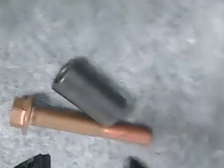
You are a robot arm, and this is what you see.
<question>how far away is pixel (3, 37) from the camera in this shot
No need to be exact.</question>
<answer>170 mm.</answer>
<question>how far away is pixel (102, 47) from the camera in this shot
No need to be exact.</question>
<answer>174 mm.</answer>
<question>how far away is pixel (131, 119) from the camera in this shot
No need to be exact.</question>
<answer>191 mm.</answer>
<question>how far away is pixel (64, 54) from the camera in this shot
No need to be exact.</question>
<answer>175 mm.</answer>
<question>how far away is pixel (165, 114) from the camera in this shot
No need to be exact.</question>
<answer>190 mm.</answer>
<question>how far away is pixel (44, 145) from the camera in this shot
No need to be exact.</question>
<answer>196 mm.</answer>
